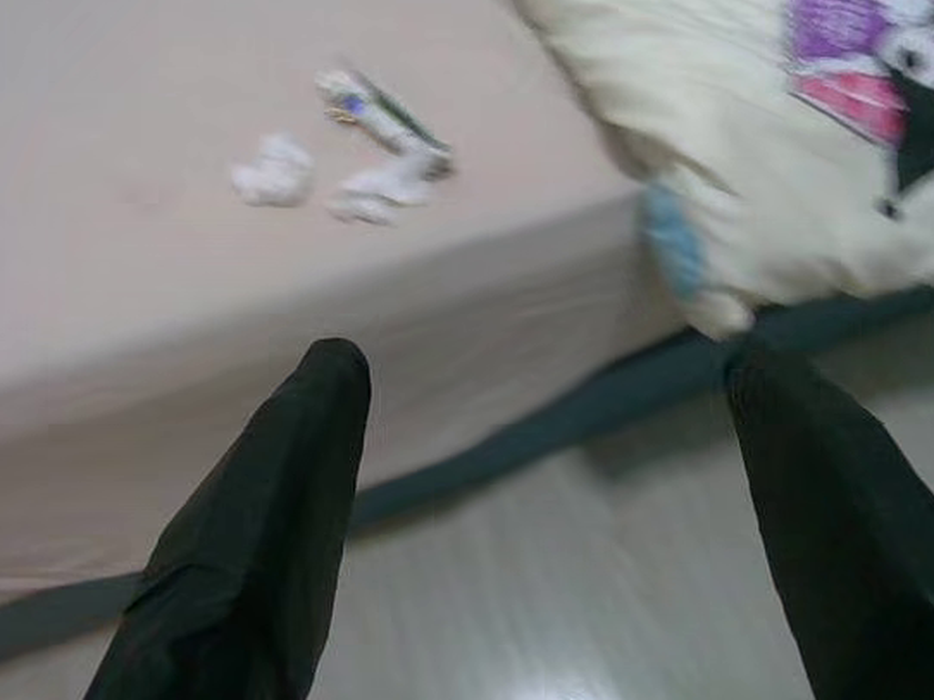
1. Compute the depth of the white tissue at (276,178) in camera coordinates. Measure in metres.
0.538 metres
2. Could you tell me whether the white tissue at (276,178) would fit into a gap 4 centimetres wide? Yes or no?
no
